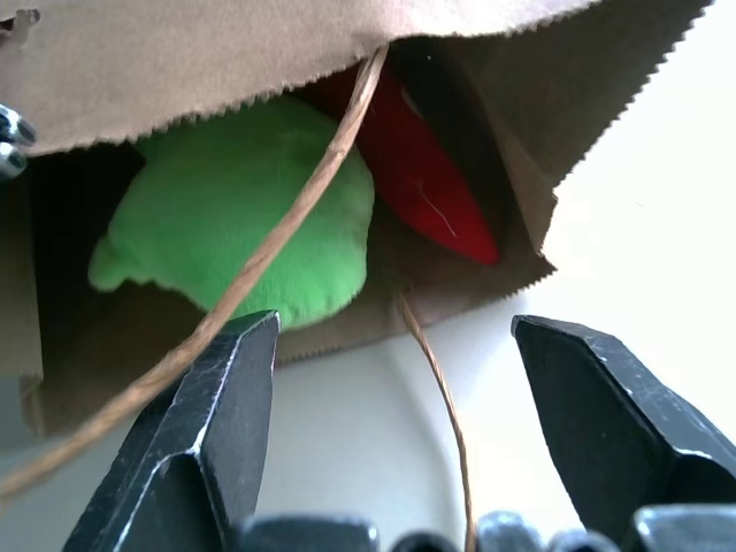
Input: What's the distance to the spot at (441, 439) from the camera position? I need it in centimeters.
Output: 14.3 cm.
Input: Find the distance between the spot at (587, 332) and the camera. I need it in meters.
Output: That's 0.080 m.
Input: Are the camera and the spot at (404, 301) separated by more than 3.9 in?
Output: yes
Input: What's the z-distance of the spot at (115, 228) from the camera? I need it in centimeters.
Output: It's about 12.6 cm away.
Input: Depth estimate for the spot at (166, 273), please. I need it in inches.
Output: The spot at (166, 273) sits about 5.0 in away.
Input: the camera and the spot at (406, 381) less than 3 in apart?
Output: no
